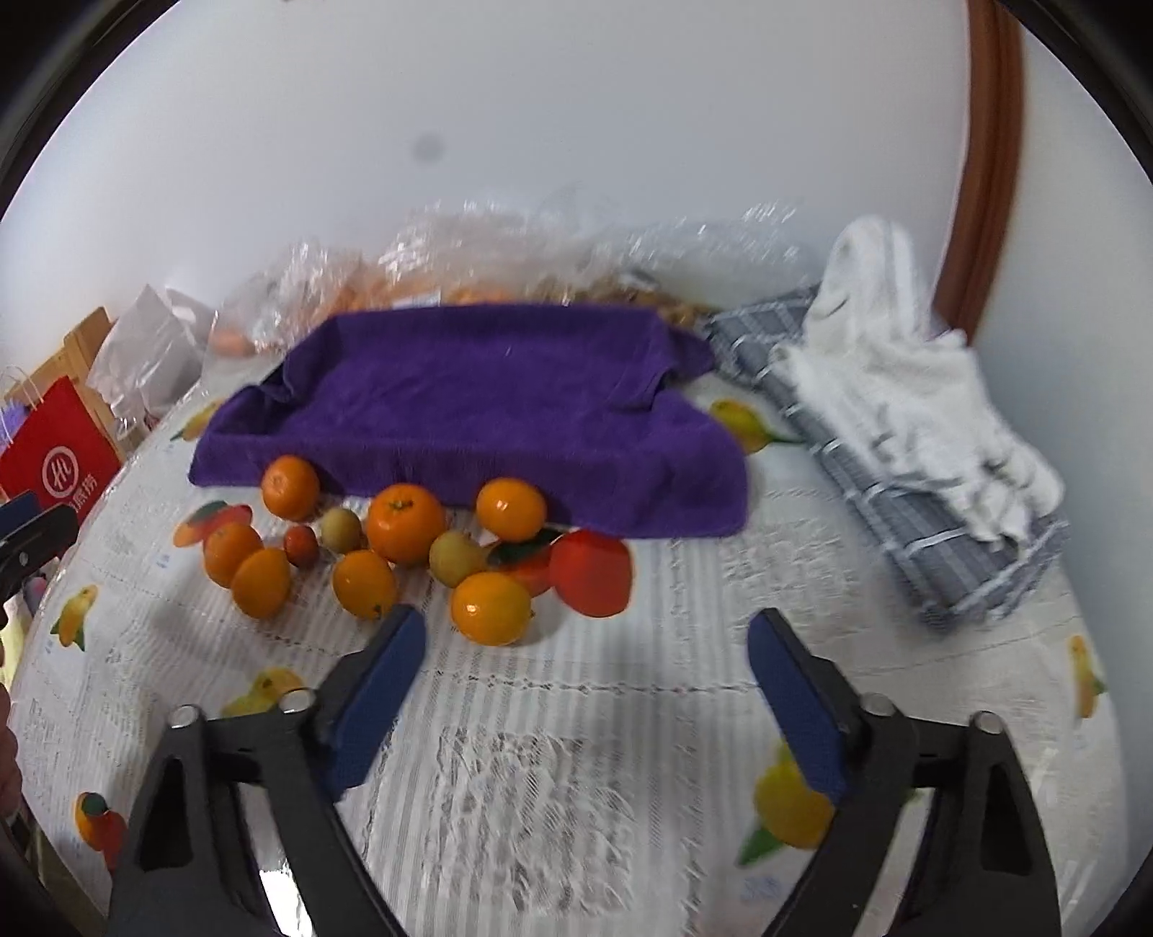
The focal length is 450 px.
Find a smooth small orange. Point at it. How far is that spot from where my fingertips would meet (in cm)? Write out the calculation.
Where the fingertips would meet: pixel (588, 612), depth ≈ 12.9 cm
Smooth small orange: pixel (510, 509), depth ≈ 21.6 cm
Forward = object depth - fingertip depth = 21.6 - 12.9 = 8.7 cm
Right of the fingertips ≈ -3.7 cm
Down from the fingertips ≈ -2.7 cm
Distance = √(forward² + right² + down²) = √(8.7² + (-3.7)² + (-2.7)²) = 9.8 cm
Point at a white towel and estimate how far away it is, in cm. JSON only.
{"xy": [902, 395], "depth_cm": 22.6}
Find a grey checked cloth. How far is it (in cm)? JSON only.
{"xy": [958, 577], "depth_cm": 17.3}
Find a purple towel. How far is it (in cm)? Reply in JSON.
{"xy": [558, 398], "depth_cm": 31.8}
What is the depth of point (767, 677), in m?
0.09
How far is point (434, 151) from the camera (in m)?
0.37
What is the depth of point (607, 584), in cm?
21.3
